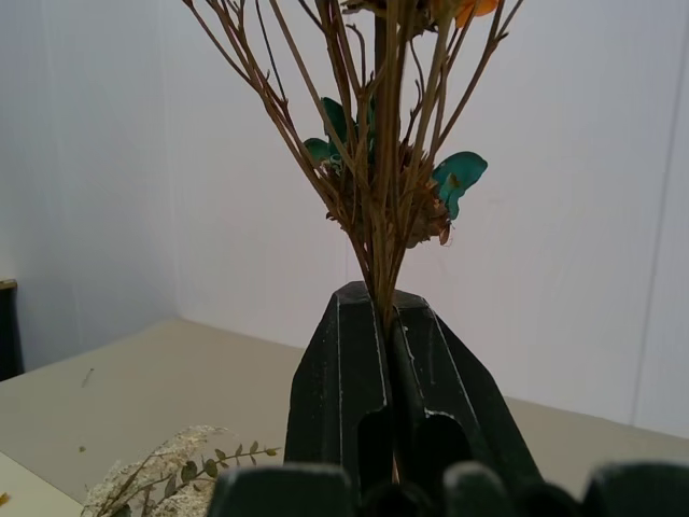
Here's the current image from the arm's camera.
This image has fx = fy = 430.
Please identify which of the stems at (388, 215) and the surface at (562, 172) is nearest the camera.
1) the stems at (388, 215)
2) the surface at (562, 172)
1
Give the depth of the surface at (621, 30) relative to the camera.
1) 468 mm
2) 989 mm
1
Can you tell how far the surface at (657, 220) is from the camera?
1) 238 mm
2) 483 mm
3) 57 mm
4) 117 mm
2
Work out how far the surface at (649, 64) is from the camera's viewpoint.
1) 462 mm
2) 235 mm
1
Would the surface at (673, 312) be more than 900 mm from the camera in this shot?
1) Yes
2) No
2
